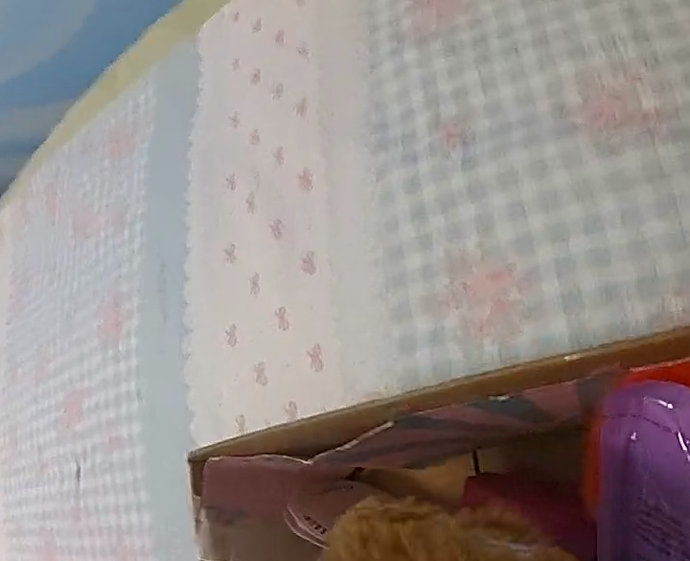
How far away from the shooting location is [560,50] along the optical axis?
0.30m

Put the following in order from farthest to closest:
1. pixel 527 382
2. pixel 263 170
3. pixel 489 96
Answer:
1. pixel 263 170
2. pixel 489 96
3. pixel 527 382

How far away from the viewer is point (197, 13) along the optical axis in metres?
0.58

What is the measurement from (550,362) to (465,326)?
0.419 ft

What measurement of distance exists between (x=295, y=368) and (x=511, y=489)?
0.17 metres

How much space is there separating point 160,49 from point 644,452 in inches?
24.78

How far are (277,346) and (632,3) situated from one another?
11.45 inches

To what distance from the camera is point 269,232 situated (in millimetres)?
394

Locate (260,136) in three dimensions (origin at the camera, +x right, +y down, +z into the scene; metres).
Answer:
(-0.065, -0.108, 0.433)

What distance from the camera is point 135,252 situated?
1.653ft

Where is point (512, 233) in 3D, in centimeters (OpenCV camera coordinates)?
(8.1, -2.5, 28.5)

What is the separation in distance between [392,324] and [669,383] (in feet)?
0.61

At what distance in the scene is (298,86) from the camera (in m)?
0.42

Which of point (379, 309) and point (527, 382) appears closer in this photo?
point (527, 382)

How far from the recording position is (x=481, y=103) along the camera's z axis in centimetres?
32.1

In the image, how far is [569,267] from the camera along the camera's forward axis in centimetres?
26.2

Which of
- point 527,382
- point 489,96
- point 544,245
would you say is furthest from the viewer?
point 489,96

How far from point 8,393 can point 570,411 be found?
682mm

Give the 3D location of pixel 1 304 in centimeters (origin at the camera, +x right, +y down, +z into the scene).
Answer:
(-48.0, 0.2, 72.9)

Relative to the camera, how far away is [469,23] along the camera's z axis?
34.6cm

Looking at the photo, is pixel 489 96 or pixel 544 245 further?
pixel 489 96

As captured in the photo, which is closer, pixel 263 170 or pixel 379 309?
pixel 379 309

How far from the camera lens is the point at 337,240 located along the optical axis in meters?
0.35
